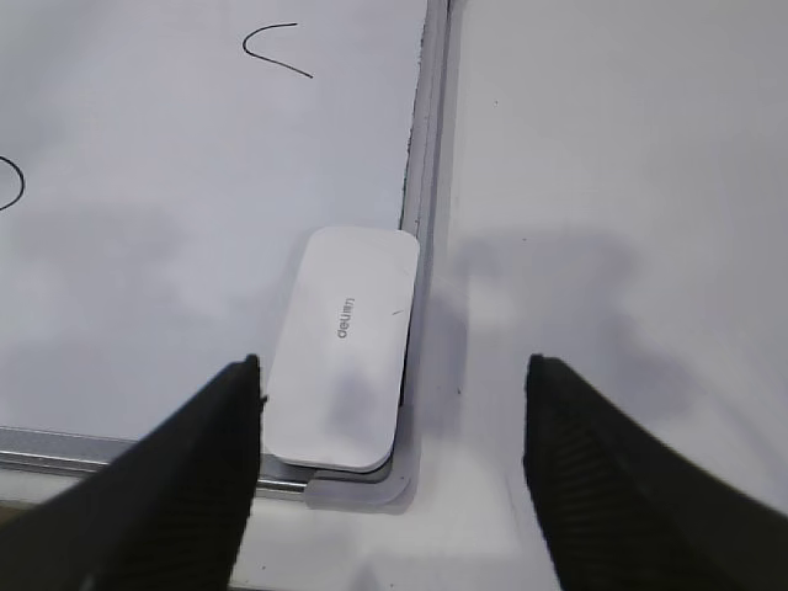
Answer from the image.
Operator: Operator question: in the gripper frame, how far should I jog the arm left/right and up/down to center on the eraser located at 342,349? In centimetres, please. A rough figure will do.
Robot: left: 2 centimetres, then down: 8 centimetres
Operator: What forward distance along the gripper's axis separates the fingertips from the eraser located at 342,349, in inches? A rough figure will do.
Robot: about 6 inches
